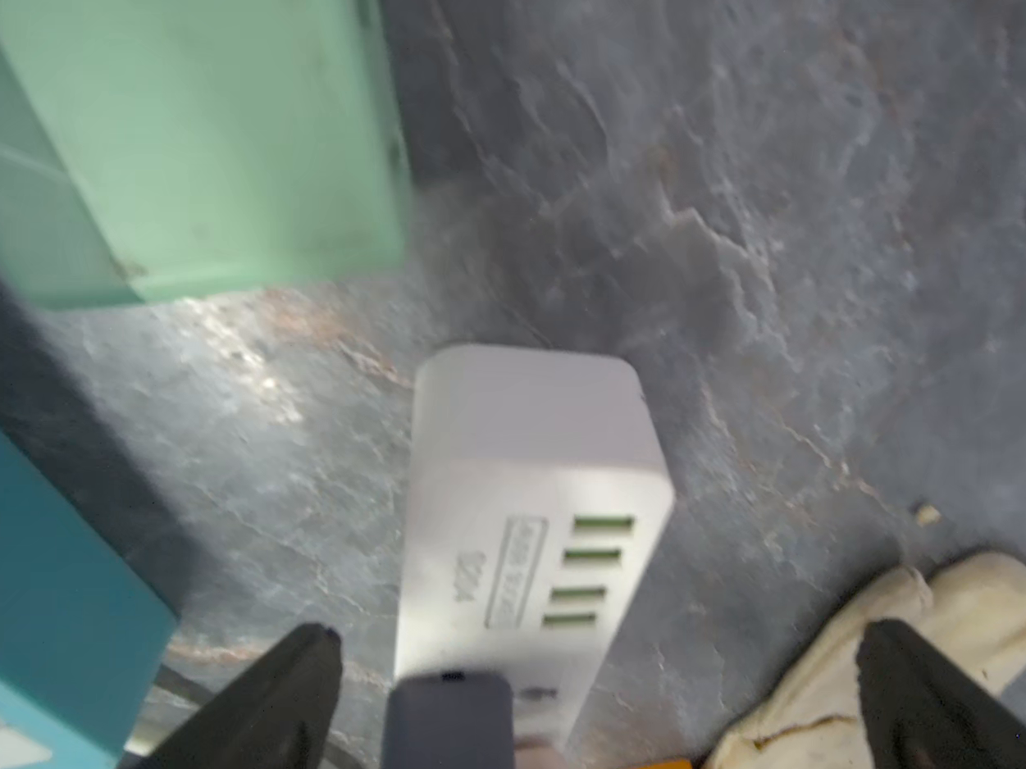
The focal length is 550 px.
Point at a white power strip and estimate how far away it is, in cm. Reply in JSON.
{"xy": [540, 495], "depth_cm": 9.3}
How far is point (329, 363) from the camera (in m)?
0.112
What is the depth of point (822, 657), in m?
0.218
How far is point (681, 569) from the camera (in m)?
0.179
